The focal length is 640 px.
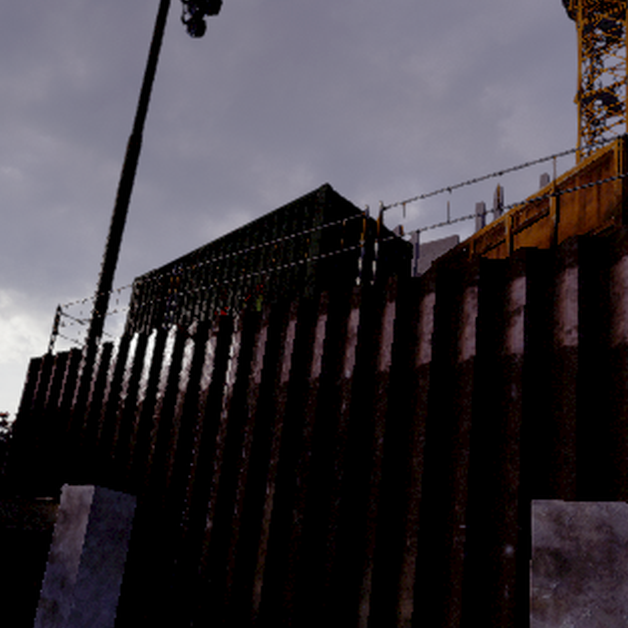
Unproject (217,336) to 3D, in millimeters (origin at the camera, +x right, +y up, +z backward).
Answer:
(-1557, -395, -9902)

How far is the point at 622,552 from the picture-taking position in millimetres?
3674

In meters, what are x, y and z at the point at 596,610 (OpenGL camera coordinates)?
(1.51, -1.65, -3.61)

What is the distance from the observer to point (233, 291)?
12102 millimetres

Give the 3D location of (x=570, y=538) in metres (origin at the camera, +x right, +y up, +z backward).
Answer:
(1.44, -1.32, -3.83)

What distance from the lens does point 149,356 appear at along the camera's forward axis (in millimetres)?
10690

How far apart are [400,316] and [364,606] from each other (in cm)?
346

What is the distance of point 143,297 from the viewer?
573 inches

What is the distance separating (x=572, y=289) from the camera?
7.13 m

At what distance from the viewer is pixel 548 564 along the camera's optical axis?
3830mm

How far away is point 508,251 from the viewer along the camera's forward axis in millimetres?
9773

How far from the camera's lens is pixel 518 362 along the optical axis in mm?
7099

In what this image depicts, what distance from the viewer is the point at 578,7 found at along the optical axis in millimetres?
43333
